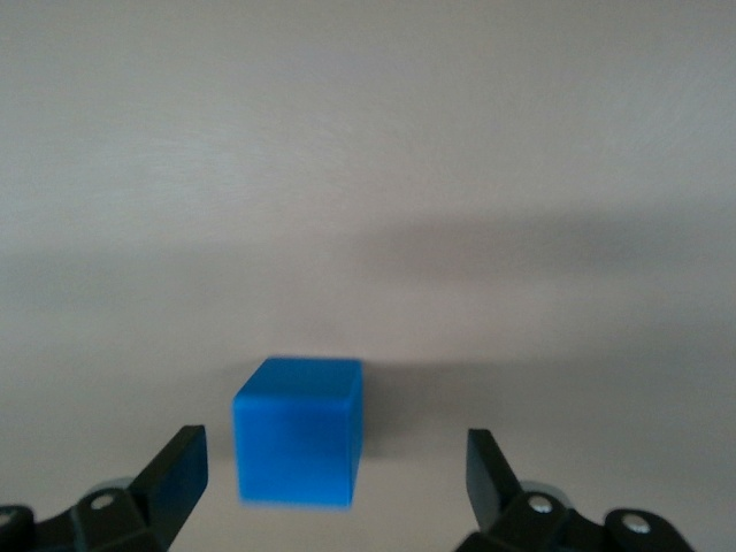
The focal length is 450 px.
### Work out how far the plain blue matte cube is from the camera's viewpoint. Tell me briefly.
The range from the camera to the plain blue matte cube is 17.9 cm.

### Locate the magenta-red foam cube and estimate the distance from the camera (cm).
I'd need a view that shows the magenta-red foam cube, and this one doesn't.

